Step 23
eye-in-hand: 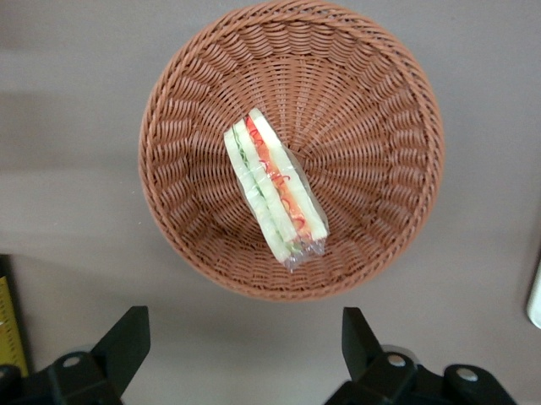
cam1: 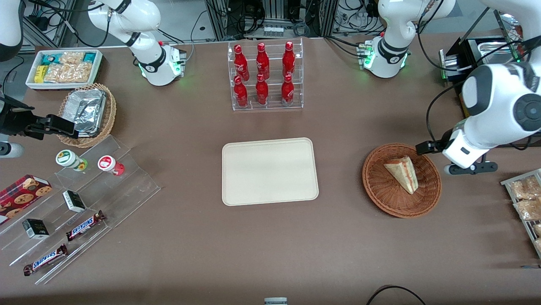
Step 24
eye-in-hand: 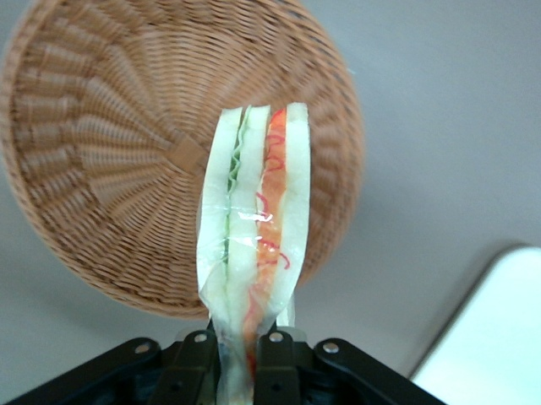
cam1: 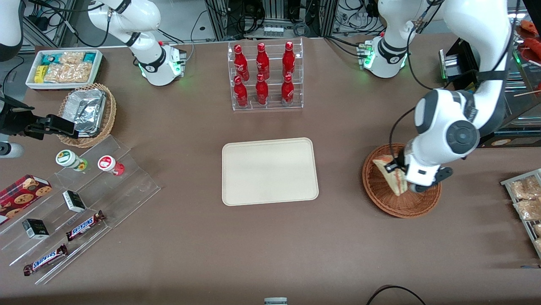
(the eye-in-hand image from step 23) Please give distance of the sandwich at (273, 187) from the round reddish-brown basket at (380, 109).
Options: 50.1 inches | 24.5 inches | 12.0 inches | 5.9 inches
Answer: 5.9 inches
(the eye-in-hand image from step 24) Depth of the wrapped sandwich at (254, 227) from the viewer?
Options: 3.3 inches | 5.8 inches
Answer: 5.8 inches
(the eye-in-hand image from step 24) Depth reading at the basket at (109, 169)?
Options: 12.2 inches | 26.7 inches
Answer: 12.2 inches
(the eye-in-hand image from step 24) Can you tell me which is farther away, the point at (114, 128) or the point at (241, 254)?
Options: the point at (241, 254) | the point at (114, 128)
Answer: the point at (114, 128)
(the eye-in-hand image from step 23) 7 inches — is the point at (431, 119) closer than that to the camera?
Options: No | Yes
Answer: No
